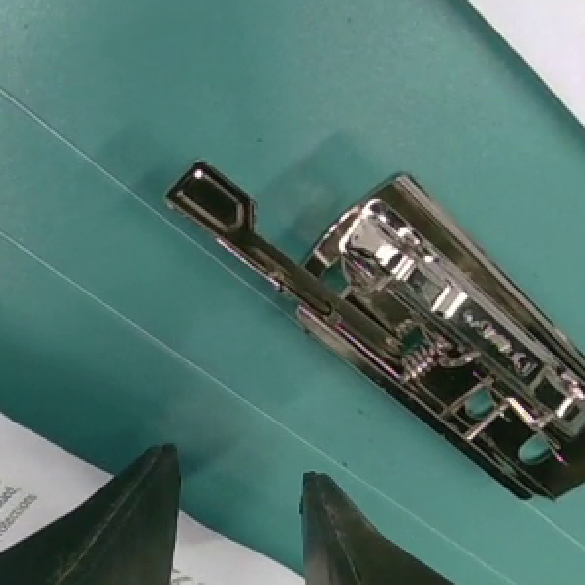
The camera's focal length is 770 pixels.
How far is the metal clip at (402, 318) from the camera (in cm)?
14.9
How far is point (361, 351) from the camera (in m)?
0.156
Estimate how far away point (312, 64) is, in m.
0.130
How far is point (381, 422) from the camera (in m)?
0.175
